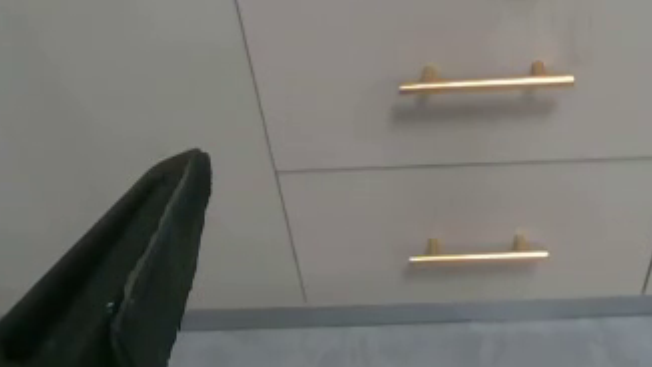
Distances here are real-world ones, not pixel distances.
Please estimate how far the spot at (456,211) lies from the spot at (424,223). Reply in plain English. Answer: The distance of the spot at (456,211) from the spot at (424,223) is about 3.8 centimetres.
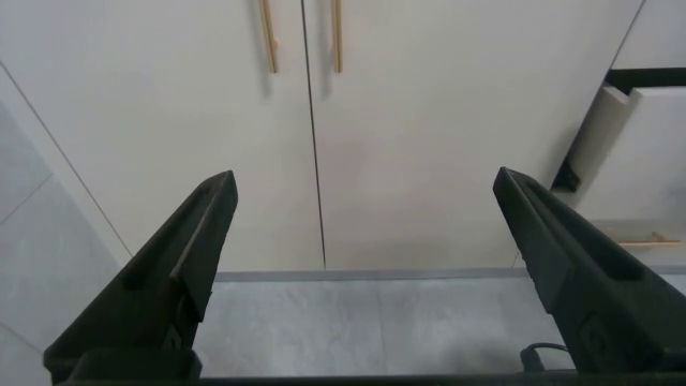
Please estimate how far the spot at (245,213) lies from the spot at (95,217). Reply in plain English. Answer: The distance of the spot at (245,213) from the spot at (95,217) is about 25.9 centimetres.
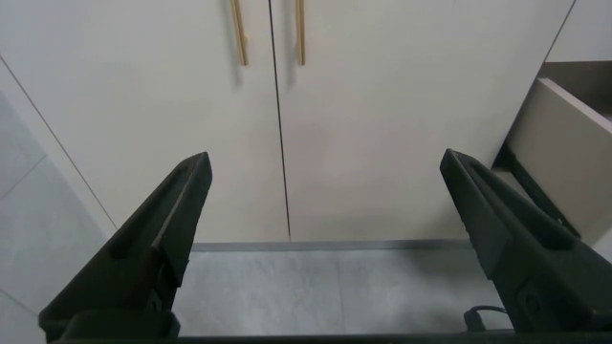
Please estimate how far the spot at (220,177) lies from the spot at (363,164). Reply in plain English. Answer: The distance of the spot at (220,177) from the spot at (363,164) is about 26.2 centimetres.
